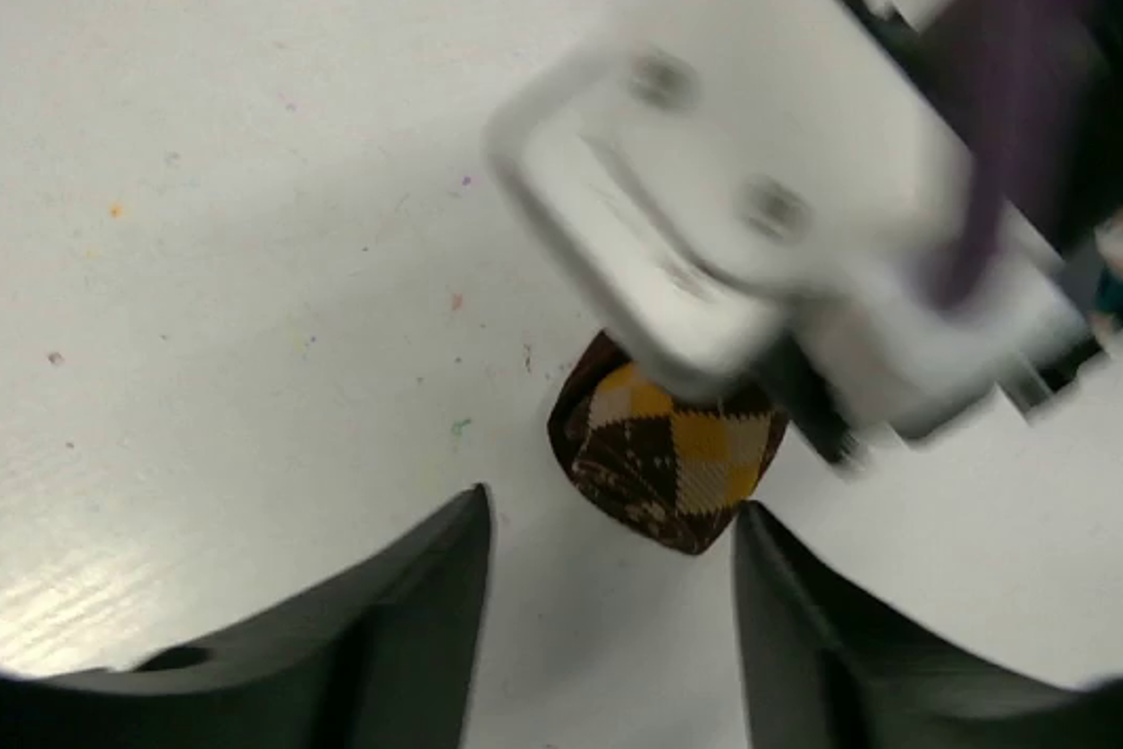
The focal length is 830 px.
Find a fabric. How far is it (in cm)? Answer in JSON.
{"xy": [670, 465], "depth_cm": 21.3}
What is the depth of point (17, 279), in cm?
20.7
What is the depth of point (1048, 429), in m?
0.334
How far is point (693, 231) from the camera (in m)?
0.089
